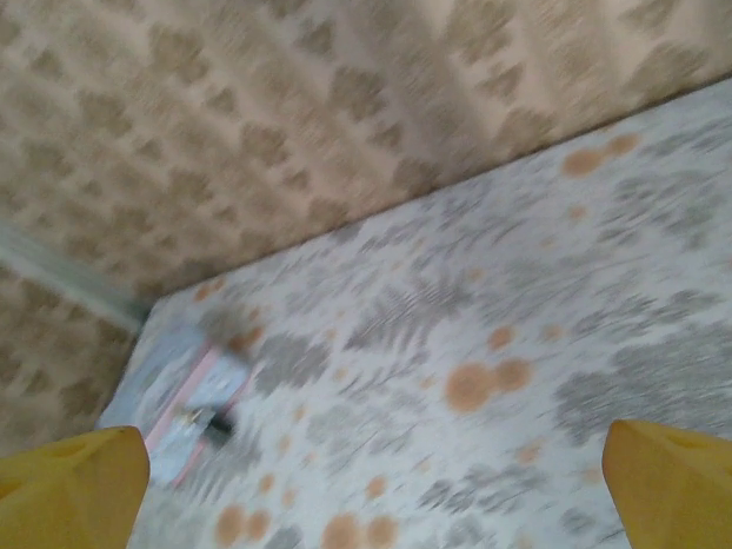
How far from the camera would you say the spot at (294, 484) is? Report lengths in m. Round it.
0.46
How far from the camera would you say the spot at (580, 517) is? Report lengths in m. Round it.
0.31
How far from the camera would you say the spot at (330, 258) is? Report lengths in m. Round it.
0.64
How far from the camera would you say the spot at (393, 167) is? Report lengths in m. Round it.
0.58
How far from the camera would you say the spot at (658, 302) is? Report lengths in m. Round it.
0.36
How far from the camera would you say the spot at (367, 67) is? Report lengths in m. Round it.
0.48
